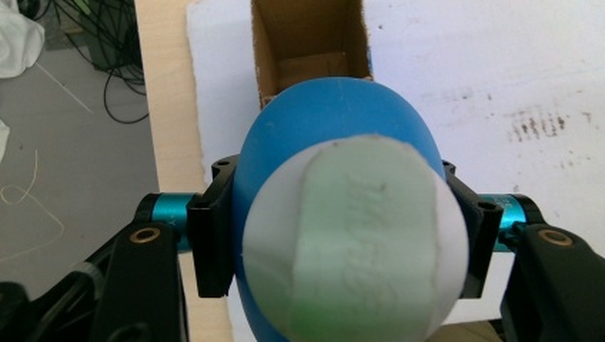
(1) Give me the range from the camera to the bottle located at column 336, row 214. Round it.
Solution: 2 inches
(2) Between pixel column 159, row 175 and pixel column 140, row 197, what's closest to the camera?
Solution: pixel column 159, row 175
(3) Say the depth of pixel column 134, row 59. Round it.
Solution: 48 inches
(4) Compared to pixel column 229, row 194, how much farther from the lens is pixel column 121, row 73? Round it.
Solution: 47 inches
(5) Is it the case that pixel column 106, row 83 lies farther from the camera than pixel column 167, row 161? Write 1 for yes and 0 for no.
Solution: 1
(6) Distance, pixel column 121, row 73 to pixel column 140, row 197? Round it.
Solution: 21 inches
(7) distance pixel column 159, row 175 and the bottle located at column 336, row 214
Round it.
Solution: 19 inches
